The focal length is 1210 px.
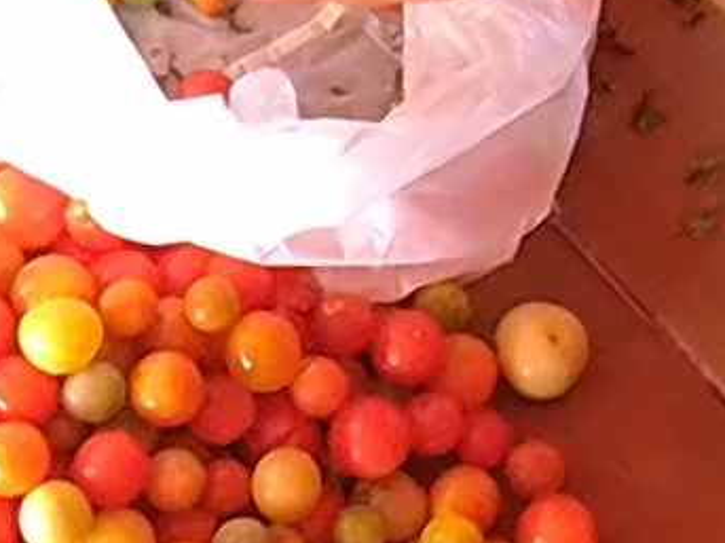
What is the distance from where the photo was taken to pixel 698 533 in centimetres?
33.6

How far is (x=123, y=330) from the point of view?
30.1cm

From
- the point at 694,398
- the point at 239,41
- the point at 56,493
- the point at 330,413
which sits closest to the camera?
the point at 56,493

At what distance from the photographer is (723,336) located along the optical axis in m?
0.360

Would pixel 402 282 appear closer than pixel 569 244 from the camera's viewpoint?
Yes

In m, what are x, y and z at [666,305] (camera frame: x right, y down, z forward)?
(0.093, 0.010, 0.365)

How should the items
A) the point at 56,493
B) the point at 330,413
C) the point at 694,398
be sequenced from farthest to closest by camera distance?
the point at 694,398
the point at 330,413
the point at 56,493

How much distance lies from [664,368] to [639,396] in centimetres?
1.2

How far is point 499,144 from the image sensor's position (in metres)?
0.342

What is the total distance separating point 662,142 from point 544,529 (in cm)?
14.0

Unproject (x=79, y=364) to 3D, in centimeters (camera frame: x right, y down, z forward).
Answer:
(-6.7, 2.2, 29.0)

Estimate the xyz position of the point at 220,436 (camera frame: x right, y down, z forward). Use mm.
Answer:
(-36, 42, 313)

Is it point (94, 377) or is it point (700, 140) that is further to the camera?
point (700, 140)

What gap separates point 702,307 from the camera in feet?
1.194

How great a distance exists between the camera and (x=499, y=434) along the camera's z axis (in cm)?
33.6

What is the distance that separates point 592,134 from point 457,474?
0.414 feet

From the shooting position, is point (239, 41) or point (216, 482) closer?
point (216, 482)

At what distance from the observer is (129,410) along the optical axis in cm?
29.8

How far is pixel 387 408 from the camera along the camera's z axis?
32.1 centimetres

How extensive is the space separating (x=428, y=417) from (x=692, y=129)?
0.455ft

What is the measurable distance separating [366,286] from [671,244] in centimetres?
10.4

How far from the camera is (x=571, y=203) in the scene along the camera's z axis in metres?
0.379

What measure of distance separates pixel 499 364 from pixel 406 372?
3.2cm
